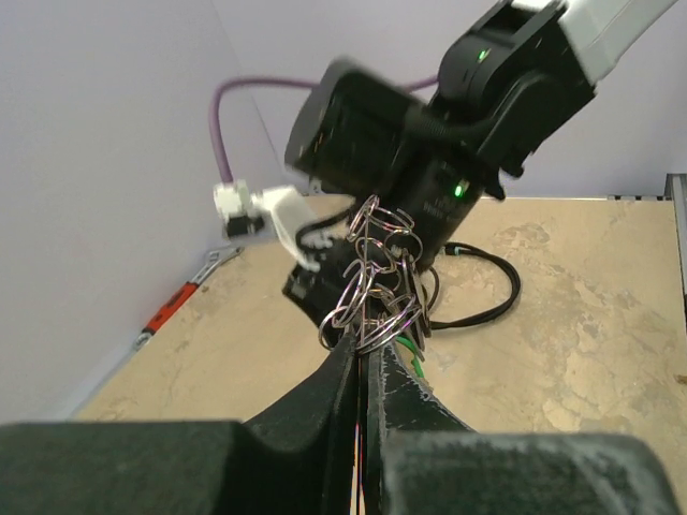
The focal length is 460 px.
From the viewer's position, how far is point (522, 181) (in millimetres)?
781

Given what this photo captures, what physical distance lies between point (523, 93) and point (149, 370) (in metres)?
0.62

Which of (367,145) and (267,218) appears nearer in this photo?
(367,145)

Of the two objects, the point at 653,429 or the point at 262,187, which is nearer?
the point at 653,429

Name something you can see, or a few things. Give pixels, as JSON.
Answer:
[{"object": "loose black cable", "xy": [512, 277]}, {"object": "keyring", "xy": [377, 284]}]

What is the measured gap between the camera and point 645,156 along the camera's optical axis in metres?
0.66

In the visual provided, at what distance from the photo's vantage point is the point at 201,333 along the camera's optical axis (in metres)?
0.70

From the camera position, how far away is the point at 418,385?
0.10m

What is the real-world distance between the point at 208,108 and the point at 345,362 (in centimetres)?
82.6

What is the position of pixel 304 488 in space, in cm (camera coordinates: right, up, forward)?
(-0.4, -2.4, 4.9)

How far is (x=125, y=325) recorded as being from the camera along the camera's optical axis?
74.0 centimetres

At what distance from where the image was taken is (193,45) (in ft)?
2.67

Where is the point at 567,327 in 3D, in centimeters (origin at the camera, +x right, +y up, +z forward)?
(26.1, -8.2, 51.1)

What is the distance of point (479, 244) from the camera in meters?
0.68

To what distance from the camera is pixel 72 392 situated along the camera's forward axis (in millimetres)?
678

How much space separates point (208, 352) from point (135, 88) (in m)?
0.41

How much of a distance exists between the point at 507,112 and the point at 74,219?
0.63m

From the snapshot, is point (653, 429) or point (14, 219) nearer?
point (653, 429)
